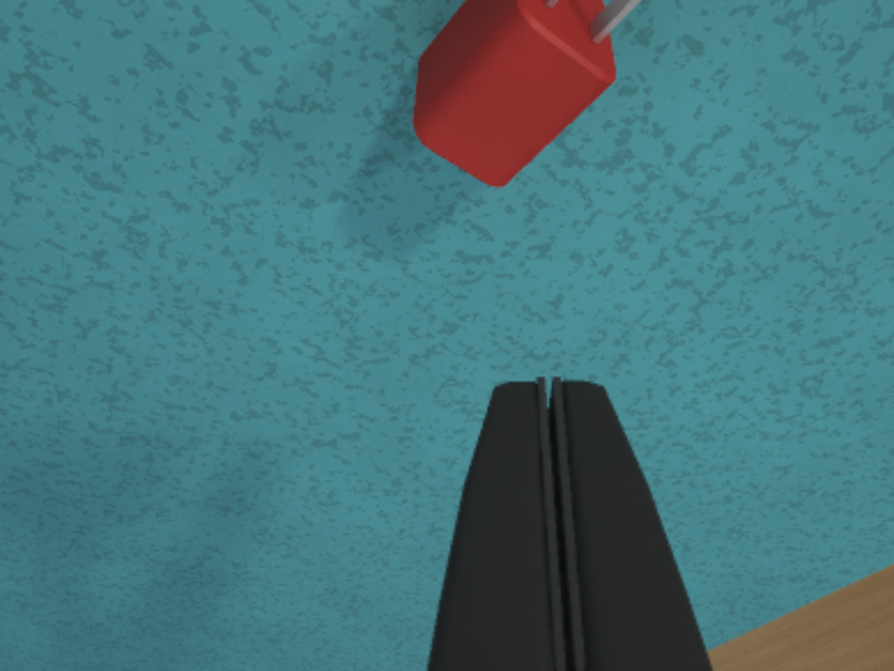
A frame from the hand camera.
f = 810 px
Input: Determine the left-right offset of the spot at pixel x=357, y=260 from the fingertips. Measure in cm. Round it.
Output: 5 cm left
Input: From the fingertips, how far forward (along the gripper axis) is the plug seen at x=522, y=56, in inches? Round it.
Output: ~3 in
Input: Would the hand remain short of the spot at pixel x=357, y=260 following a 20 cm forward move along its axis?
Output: no
